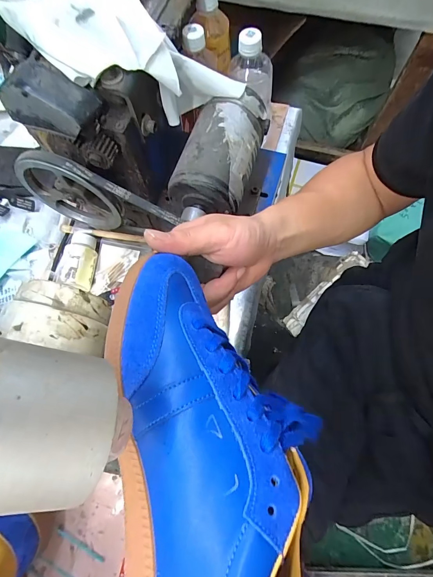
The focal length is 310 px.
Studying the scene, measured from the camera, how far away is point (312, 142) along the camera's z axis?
1300mm

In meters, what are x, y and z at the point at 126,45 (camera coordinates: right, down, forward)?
(-0.083, -0.223, 0.288)

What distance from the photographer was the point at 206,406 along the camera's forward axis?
0.531 ft

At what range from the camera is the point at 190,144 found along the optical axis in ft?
1.20

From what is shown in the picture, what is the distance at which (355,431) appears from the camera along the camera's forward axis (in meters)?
0.41

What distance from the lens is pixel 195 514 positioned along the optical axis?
0.14 meters

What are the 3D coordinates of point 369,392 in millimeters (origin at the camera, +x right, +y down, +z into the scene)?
(197, 133, 403)

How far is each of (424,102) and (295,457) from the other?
30.4cm

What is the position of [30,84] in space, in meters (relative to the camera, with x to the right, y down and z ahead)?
(-0.157, -0.172, 0.265)

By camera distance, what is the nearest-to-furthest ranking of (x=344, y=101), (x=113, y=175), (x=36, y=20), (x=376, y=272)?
(x=36, y=20) < (x=113, y=175) < (x=376, y=272) < (x=344, y=101)

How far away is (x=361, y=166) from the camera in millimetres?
384

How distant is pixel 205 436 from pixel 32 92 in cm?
30.4

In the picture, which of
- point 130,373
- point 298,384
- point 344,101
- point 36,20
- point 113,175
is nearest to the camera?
point 130,373

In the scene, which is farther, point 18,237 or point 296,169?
point 296,169

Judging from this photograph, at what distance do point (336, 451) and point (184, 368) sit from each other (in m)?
0.34

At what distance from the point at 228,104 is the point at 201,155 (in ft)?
0.26

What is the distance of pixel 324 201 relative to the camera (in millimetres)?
353

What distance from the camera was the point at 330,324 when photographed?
17.22 inches

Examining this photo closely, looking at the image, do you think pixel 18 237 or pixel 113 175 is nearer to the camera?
pixel 113 175

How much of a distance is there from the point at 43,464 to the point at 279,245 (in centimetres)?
26.0

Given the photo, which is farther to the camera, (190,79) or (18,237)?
(18,237)

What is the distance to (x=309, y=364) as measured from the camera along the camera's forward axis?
1.446 ft
